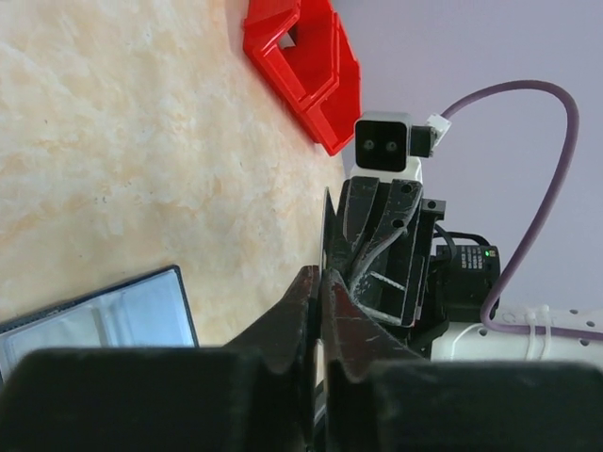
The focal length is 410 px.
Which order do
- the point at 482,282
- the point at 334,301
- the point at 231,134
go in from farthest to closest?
the point at 231,134
the point at 482,282
the point at 334,301

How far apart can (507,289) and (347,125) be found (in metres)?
0.430

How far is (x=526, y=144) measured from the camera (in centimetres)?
71.6

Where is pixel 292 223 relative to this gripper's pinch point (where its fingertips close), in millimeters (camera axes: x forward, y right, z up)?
(414, -18, 23)

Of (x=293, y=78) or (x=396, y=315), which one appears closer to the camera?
(x=396, y=315)

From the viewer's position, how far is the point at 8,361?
0.722ft

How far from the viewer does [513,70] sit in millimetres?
711

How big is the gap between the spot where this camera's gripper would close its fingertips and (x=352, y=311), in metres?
0.051

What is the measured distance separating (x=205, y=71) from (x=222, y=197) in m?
0.134

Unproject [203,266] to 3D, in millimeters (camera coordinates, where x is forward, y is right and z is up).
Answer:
(384, -91, -37)

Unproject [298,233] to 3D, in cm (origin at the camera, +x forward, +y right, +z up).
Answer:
(57.6, -0.4, -1.0)

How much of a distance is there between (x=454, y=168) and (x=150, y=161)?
23.77 inches

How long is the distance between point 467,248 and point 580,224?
0.487m

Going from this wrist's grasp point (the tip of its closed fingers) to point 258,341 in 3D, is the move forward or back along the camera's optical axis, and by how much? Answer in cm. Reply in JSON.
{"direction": "back", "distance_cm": 6.9}

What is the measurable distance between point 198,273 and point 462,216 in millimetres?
573

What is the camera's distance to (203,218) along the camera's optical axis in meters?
0.392

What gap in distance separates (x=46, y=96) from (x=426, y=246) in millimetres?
275

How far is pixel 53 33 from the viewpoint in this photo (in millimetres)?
278

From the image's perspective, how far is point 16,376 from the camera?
3.3 centimetres

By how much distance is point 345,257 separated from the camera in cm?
23.7

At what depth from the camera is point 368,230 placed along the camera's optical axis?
271 mm

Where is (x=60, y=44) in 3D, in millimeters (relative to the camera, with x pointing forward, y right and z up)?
(281, -164, 124)

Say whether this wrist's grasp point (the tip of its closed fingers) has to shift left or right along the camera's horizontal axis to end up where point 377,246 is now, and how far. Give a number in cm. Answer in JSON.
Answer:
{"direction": "right", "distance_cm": 4.0}

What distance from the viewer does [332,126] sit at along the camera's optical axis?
0.681m

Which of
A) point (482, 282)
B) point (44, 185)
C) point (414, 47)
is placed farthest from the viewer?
point (414, 47)

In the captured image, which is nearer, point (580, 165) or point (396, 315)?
point (396, 315)

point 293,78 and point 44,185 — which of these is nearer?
point 44,185
